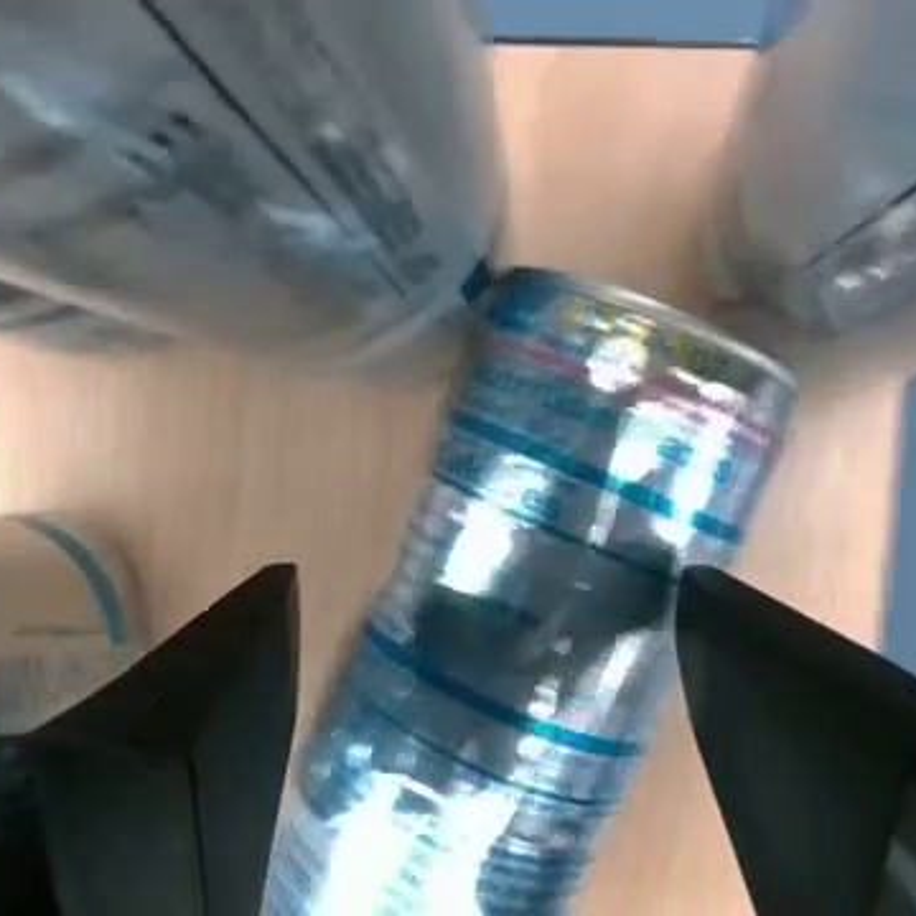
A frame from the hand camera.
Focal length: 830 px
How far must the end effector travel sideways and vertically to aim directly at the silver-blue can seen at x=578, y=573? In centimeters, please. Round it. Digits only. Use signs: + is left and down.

[-1, -1]

